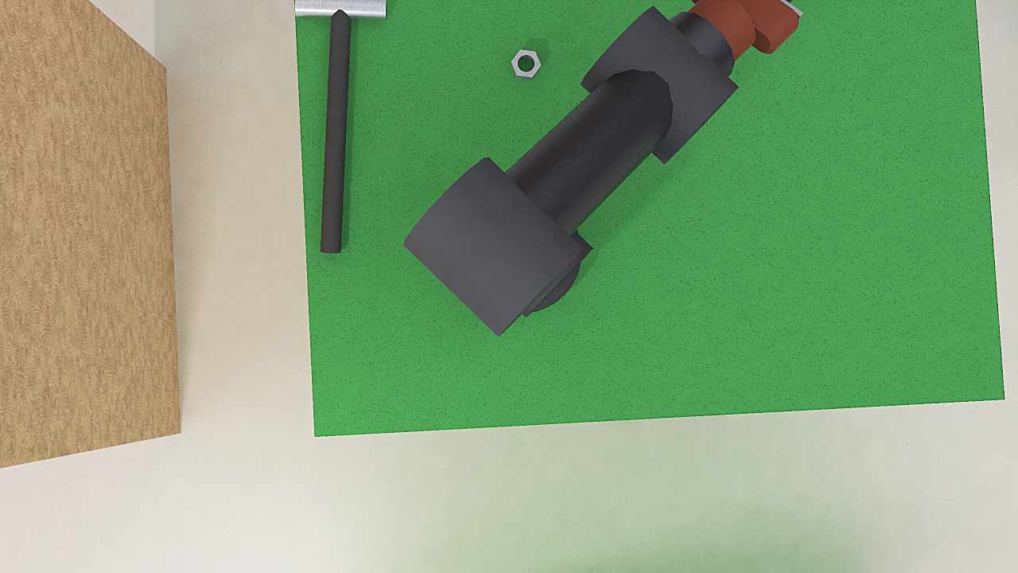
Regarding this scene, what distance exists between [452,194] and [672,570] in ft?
4.592

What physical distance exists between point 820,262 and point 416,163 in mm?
508

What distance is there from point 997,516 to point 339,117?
140.9 centimetres

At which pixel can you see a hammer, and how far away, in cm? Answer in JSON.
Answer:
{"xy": [337, 102], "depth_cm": 177.0}

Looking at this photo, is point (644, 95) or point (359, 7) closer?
point (644, 95)

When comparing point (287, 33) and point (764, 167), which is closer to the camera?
point (764, 167)

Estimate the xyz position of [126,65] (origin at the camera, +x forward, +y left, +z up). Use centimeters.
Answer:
(227.4, 59.5, 34.3)

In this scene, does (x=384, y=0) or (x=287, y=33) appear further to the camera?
(x=287, y=33)

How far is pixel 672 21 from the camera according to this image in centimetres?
150.2

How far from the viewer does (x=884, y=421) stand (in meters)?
2.515

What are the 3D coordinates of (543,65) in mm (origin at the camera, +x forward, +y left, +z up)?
(1798, -43, 271)

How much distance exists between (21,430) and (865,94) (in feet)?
3.564

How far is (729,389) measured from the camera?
1775 mm

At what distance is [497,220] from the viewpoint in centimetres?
126.4

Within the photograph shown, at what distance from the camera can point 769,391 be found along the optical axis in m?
1.775

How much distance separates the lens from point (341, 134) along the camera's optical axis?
5.807 ft

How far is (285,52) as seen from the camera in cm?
255.2

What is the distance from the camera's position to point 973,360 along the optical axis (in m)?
1.777
